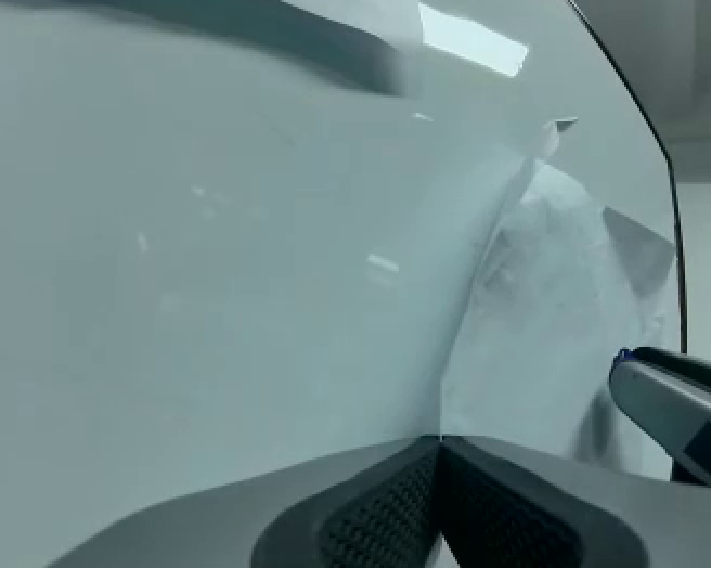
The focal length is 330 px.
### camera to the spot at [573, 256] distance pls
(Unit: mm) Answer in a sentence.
I'd estimate 166 millimetres.

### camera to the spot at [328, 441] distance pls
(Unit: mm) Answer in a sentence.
I'd estimate 98 millimetres.

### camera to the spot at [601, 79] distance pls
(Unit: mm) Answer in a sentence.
I'd estimate 269 millimetres.

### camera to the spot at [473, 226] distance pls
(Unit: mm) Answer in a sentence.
I'd estimate 136 millimetres.

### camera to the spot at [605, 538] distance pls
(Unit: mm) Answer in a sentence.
I'd estimate 41 millimetres.

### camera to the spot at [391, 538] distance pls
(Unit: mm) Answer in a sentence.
I'd estimate 78 millimetres.

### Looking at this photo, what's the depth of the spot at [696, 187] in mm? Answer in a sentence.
That's 1065 millimetres.

